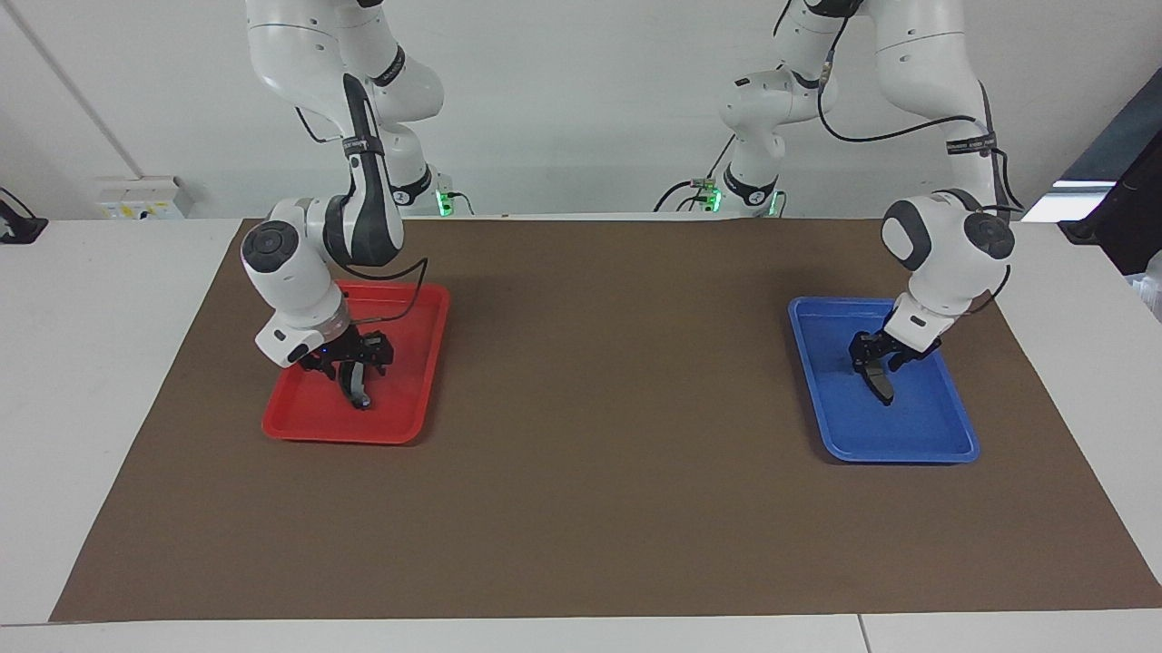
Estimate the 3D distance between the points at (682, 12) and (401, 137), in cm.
84.1
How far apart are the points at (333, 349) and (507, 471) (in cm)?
32.9
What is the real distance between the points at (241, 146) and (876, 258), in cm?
185.3
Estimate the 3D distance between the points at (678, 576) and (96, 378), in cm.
105.1
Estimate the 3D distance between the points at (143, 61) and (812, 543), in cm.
201.0
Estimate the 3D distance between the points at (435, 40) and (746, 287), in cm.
109.6
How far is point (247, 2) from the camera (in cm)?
69.9
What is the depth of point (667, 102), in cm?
170.8
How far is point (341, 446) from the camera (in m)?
0.92
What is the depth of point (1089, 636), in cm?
78.7
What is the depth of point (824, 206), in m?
2.08
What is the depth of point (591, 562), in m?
0.82
